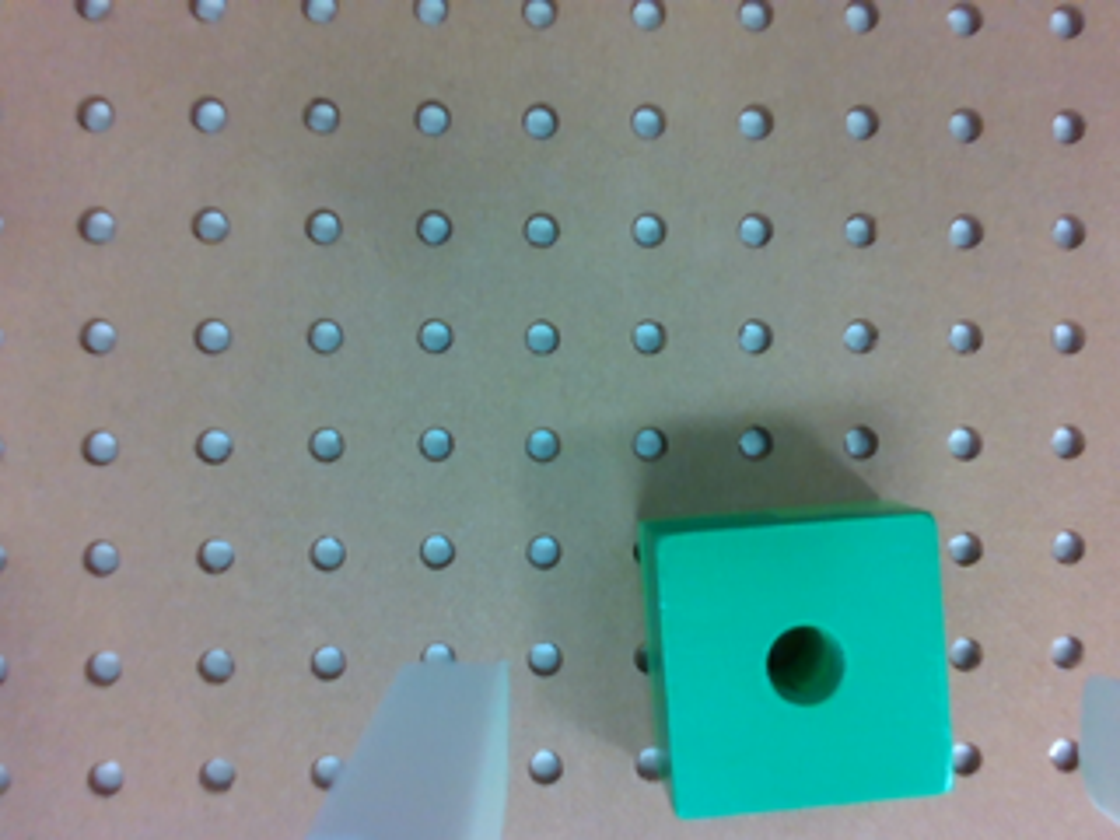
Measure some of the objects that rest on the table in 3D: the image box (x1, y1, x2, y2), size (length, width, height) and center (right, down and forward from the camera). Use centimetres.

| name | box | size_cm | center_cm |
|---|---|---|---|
| green cube | [640, 500, 952, 819] | [5.9, 5.9, 3.2] | [4.8, 4.9, 23.6] |

